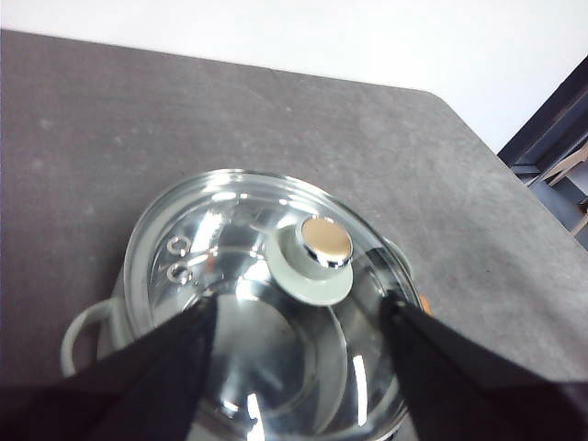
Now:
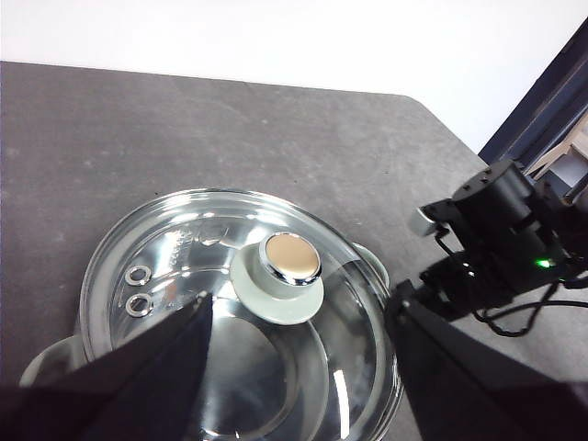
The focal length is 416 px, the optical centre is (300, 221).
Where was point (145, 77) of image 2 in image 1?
[174, 58]
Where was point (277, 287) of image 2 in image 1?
[310, 267]
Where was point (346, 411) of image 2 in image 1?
[364, 396]
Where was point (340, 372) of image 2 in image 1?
[359, 357]
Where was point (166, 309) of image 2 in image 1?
[197, 284]
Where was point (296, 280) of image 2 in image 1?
[329, 262]
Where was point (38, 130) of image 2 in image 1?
[70, 104]
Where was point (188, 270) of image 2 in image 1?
[220, 249]
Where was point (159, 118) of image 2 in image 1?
[187, 99]
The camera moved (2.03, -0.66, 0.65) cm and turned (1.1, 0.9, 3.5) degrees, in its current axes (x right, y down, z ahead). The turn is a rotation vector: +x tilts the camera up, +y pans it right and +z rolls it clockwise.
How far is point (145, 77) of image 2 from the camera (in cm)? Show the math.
Same point in image 1: (174, 58)
Lens distortion: small
With the camera's turn undone = (174, 58) rotated by (-1.1, -0.9, -3.5) degrees = (158, 74)
Shift in x = 158 - 145 = 13 px
Pixels from centre = 158 - 300 = -142 px
Depth = (focal length × move right - pixels from centre × move ahead) / shift = (416 × 2.03 - (-142) × 0.65) / 13 = (844.48 - (-92.3)) / 13 = 936.78 / 13 = 72.1 cm
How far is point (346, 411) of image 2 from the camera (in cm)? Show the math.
Same point in image 1: (364, 396)
Lens distortion: small
With the camera's turn undone = (364, 396) rotated by (-1.1, -0.9, -3.5) degrees = (369, 401)
Shift in x = 369 - 346 = 23 px
Pixels from centre = 369 - 300 = 69 px
Depth = (focal length × move right - pixels from centre × move ahead) / shift = (416 × 2.03 - 69 × 0.65) / 23 = (844.48 - 44.85) / 23 = 799.63 / 23 = 34.8 cm
